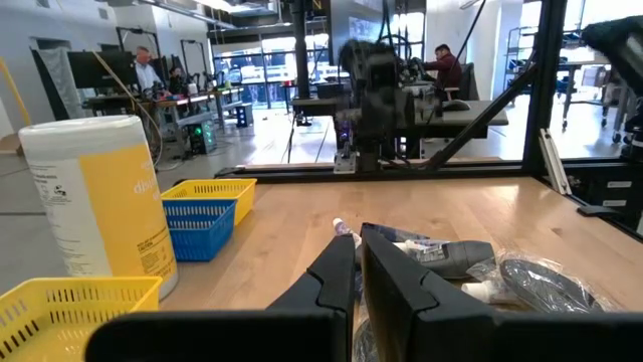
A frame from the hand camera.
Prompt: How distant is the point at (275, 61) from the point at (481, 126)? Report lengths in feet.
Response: about 12.9 ft

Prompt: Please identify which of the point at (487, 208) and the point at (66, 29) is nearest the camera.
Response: the point at (487, 208)

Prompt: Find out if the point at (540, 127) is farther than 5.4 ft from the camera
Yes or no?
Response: no

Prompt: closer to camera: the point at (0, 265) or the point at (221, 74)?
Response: the point at (0, 265)

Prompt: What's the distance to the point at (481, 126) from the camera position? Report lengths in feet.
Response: about 2.4 ft

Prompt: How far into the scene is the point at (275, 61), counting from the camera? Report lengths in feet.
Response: about 13.8 ft

